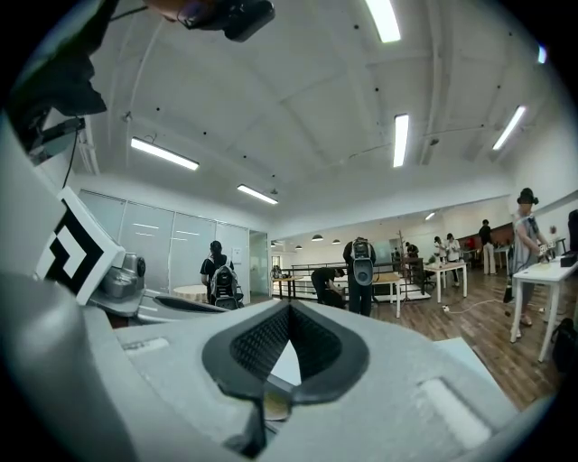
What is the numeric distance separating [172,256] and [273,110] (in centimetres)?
349.8

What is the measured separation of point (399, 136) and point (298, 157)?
2228 mm

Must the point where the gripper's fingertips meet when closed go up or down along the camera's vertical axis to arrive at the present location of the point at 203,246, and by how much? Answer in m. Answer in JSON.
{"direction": "down", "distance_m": 0.316}

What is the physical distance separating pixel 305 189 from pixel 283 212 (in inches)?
44.55

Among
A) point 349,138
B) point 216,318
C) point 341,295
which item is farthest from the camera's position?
point 341,295

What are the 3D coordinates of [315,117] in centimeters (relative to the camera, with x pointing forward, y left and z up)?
(207.7, -46.1, 212.6)

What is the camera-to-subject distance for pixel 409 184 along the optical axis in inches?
111.89

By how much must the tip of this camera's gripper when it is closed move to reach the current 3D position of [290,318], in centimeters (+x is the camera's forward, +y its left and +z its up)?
(-0.9, -0.7, -1.6)

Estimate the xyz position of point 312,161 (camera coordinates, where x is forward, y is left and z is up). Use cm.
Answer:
(327.4, -57.2, 181.1)

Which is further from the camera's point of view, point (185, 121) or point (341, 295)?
point (341, 295)

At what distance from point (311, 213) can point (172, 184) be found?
12.846ft

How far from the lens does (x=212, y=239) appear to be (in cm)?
324.8

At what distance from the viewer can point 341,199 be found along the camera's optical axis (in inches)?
150.09

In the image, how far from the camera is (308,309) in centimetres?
9.1

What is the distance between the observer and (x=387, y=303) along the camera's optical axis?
2.651 m

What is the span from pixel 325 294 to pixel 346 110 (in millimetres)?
3876

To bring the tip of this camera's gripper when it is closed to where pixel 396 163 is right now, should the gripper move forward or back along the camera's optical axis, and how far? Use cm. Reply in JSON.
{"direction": "forward", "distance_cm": 194.3}

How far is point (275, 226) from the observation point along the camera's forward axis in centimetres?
495.7

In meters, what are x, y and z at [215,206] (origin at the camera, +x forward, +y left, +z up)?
(3.485, 2.105, 0.717)

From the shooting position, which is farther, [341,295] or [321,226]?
[321,226]

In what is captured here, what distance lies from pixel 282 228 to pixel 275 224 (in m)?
0.334

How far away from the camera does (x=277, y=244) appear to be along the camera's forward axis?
5.378 m

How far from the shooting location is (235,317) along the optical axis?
7.0 centimetres

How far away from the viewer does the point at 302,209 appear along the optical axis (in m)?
4.454

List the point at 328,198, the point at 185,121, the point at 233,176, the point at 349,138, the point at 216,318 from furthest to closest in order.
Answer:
the point at 328,198
the point at 233,176
the point at 349,138
the point at 185,121
the point at 216,318

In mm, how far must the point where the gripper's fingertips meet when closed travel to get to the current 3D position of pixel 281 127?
3012

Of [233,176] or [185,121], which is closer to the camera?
[185,121]
